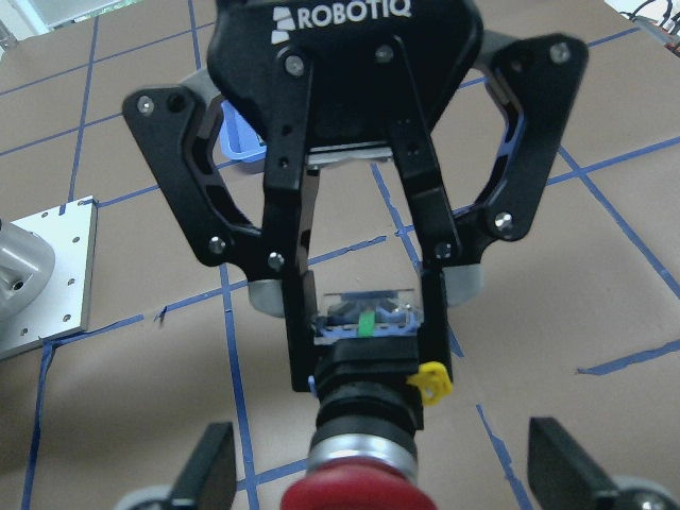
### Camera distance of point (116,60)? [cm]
around 106.1 centimeters

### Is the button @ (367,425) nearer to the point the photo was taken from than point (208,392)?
yep

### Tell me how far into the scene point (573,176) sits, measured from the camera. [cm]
around 62.6 centimeters

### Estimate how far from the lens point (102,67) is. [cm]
around 105.4 centimeters

